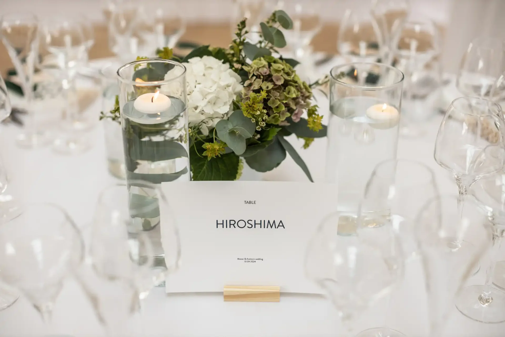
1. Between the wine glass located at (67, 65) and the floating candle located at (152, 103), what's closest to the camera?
floating candle
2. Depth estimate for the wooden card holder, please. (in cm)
100.2
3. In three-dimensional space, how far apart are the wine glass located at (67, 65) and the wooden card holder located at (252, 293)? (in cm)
60.7
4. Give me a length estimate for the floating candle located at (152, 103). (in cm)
4.6
